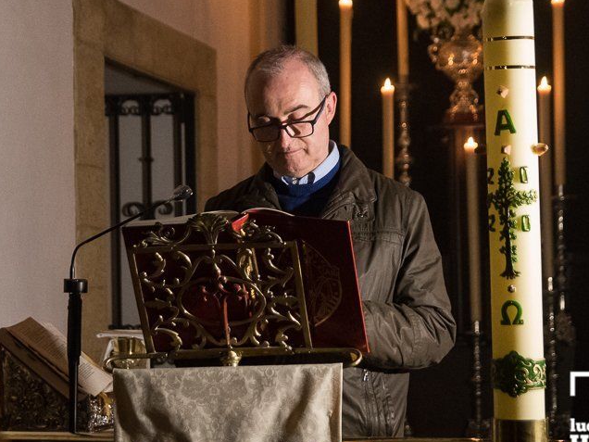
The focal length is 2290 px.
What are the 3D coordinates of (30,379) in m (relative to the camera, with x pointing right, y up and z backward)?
(-0.49, -0.29, -4.24)

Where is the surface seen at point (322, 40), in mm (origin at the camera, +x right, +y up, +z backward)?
(137, 877, -11135)

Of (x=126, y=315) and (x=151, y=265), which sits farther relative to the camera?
(x=126, y=315)

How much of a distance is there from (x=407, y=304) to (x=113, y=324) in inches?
197

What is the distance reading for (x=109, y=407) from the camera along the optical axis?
420 centimetres

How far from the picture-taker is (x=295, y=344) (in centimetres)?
308

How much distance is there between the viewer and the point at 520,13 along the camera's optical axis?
2.36m

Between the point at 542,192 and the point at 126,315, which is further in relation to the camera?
the point at 126,315

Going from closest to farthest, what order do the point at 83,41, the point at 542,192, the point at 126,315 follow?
the point at 83,41 < the point at 542,192 < the point at 126,315

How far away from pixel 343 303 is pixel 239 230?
0.56ft

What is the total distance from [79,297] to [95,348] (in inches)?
138

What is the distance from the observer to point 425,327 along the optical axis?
4.02 meters

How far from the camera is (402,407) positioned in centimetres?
453

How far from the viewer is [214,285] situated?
3021mm

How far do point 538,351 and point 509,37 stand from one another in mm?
323

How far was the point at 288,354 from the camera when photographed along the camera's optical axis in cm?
301

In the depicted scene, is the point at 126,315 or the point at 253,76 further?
the point at 126,315

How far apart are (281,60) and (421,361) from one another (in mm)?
756

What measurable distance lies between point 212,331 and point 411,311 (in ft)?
3.34

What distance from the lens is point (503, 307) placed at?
2337 millimetres

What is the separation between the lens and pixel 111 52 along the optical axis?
305 inches

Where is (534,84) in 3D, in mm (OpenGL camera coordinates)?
(253, 143, -2414)

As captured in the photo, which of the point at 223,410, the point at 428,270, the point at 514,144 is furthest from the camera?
the point at 428,270
